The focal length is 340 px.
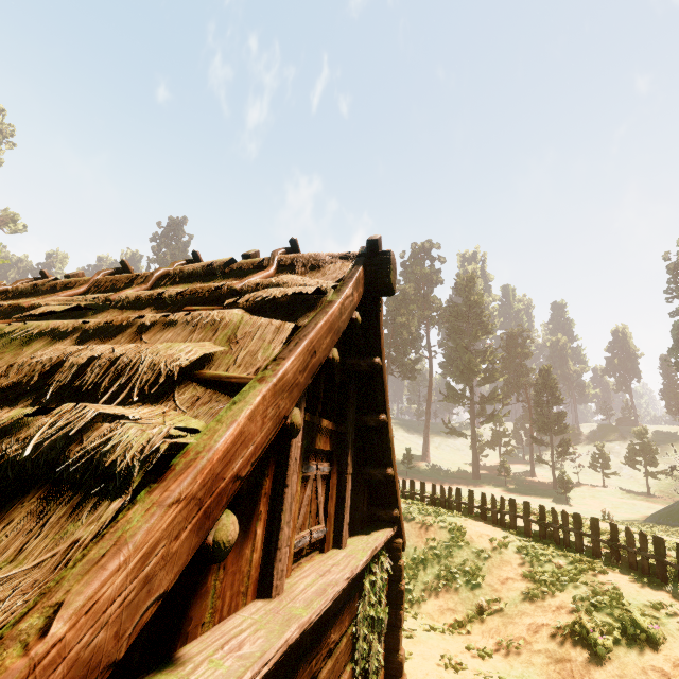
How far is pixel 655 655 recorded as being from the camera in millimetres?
8086

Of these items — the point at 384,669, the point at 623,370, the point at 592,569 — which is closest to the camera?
the point at 384,669

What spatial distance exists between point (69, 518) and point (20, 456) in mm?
351

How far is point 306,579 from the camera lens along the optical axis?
343 centimetres

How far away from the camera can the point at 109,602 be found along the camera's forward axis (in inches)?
42.4

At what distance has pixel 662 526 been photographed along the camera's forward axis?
2581 cm

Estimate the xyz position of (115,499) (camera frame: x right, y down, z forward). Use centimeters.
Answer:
(-89, 63, 134)

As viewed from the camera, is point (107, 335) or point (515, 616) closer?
point (107, 335)

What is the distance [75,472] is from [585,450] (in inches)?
3321

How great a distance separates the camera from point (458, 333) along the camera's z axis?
5406cm

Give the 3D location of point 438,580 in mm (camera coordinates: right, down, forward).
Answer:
(3766, 9164, 12891)

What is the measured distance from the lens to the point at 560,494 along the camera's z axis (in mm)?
41469

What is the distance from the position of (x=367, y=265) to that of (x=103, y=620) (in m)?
4.43

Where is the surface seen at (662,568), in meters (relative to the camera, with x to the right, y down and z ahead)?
(9.96, 7.05, 10.47)

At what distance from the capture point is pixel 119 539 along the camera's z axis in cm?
119

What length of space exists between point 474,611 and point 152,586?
13957mm

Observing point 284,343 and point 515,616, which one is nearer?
point 284,343

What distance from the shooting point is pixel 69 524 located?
129 cm

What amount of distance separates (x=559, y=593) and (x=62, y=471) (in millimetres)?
14362

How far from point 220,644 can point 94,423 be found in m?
1.65

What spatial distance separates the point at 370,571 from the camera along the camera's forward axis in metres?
5.26

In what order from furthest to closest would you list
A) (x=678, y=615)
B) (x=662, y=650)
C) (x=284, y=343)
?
(x=678, y=615) > (x=662, y=650) > (x=284, y=343)

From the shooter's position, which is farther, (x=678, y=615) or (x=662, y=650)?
(x=678, y=615)
